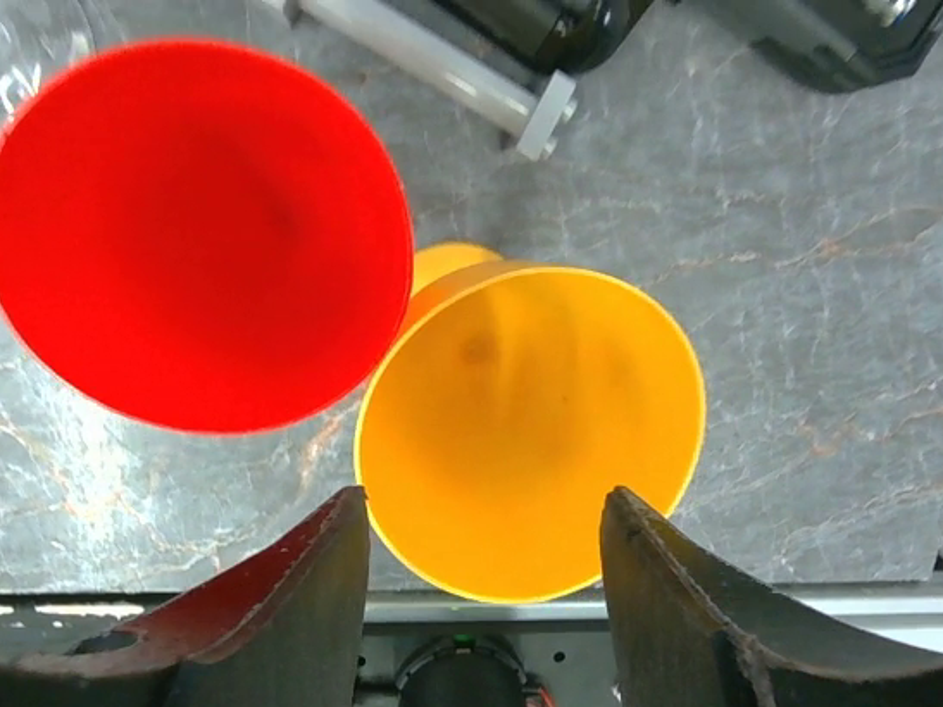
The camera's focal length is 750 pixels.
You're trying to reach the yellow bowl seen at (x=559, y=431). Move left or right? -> Right
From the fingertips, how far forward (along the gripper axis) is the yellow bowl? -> Approximately 6.7 centimeters
